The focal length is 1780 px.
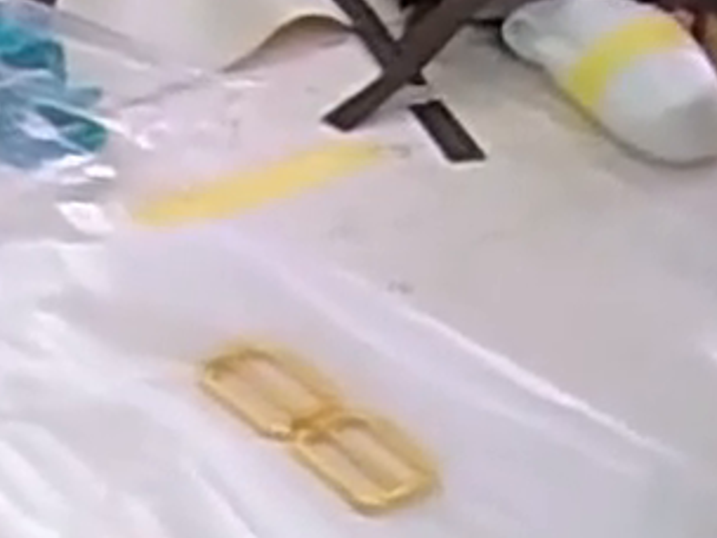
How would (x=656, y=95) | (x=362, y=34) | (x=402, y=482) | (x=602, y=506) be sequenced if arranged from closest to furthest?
(x=602, y=506)
(x=402, y=482)
(x=656, y=95)
(x=362, y=34)

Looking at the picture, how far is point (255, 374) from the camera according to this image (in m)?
0.597

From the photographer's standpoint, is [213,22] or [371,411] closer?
[371,411]

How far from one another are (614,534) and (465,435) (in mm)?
73

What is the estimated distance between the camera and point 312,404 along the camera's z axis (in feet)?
1.902

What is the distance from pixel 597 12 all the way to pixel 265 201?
19.0cm

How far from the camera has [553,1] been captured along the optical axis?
2.605 feet

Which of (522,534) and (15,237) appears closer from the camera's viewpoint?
(522,534)

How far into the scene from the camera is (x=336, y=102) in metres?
0.775

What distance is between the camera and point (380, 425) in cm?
56.3

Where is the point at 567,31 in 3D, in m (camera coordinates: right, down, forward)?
(0.092, -0.104, 0.784)

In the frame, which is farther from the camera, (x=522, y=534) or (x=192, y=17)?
(x=192, y=17)

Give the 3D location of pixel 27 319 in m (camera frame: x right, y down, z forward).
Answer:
(-0.107, 0.017, 0.590)

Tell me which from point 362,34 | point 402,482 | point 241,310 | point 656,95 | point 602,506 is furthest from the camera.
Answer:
point 362,34

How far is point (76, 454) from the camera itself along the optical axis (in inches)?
21.48

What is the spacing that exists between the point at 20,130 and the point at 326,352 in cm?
16.2

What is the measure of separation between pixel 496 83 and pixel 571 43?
4.1cm

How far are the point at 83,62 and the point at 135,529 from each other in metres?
0.258

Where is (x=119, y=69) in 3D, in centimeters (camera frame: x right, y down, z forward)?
(-9.5, -7.9, 72.7)

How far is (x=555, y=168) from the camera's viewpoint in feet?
2.402

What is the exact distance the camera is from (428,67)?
0.791 meters

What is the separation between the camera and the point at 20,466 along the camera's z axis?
1.785 feet

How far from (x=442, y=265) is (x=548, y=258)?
0.043 meters
